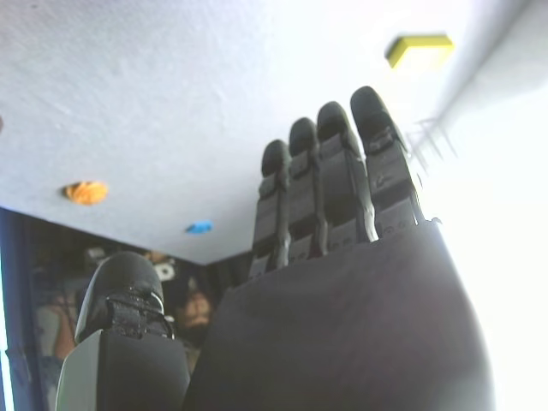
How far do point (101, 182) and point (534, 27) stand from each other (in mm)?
568

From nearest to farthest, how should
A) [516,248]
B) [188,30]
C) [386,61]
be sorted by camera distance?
[188,30] < [386,61] < [516,248]

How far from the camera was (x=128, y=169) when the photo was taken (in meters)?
0.337

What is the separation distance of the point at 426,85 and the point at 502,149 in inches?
7.40

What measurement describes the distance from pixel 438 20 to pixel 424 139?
0.360 meters

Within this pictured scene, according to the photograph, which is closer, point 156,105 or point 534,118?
point 156,105

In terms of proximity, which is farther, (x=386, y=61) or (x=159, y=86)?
(x=386, y=61)

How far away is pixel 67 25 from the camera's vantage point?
0.170 meters

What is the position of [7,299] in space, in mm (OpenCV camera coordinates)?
(-504, 143, 482)

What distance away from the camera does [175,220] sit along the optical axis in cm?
54.0

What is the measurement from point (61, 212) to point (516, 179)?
0.697 metres

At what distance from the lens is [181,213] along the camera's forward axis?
20.37 inches

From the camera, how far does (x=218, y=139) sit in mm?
345

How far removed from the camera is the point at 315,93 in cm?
33.1

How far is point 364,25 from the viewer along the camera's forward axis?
264 millimetres

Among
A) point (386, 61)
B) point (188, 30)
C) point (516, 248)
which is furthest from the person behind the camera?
point (516, 248)

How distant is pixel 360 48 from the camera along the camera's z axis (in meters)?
0.290

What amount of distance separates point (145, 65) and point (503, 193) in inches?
22.73

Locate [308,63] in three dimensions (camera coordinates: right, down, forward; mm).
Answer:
(16, -155, 283)

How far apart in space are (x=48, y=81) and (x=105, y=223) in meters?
0.292

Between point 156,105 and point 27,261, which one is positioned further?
point 27,261

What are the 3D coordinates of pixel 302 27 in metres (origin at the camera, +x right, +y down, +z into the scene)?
(0.008, -0.163, 0.240)

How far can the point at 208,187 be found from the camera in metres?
0.460
